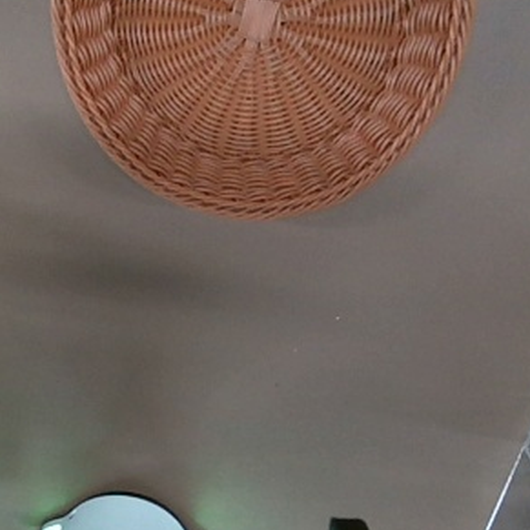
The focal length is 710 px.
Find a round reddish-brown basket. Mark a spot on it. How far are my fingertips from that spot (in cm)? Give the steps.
Where the fingertips would meet: at (125, 529), depth ≈ 16.3 cm
Round reddish-brown basket: at (265, 11), depth ≈ 52.9 cm
Ahead = object depth - fingertip depth = 52.9 - 16.3 = 36.6 cm
Right of the fingertips ≈ 7.7 cm
Down from the fingertips ≈ -27.1 cm
Total distance = sqrt(ahead^2 + right^2 + down^2) = sqrt(36.6^2 + 7.7^2 + (-27.1)^2) = 46.2 cm
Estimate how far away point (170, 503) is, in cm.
76.5
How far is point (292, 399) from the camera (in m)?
0.684
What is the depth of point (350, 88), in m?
0.544
